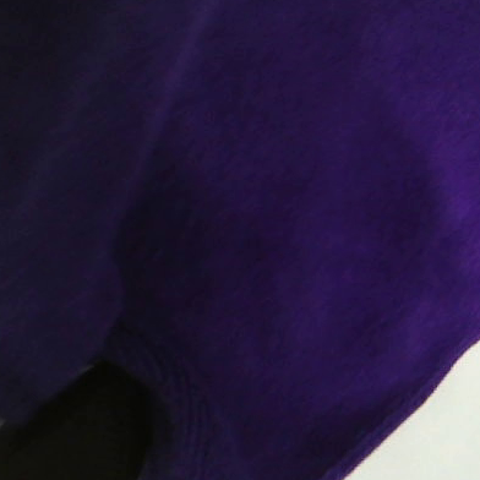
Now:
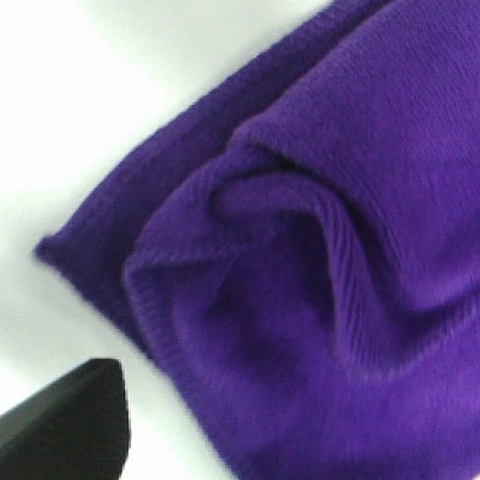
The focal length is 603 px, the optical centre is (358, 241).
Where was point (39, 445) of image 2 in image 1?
on the gripper
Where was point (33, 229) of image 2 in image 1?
out of view
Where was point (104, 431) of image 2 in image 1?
on the gripper
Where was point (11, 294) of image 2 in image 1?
out of view
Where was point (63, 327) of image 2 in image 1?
out of view
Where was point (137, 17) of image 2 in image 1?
out of view
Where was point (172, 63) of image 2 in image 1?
out of view
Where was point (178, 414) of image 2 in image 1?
out of view
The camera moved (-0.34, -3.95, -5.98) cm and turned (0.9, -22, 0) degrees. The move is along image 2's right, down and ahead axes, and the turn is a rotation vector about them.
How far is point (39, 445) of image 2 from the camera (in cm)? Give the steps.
Match in image 1: it moves with the camera, so can't triangulate
Depth ≈ 8.9 cm
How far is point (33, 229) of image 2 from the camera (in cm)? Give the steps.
Match in image 1: out of view, so can't triangulate
Depth ≈ 17.0 cm
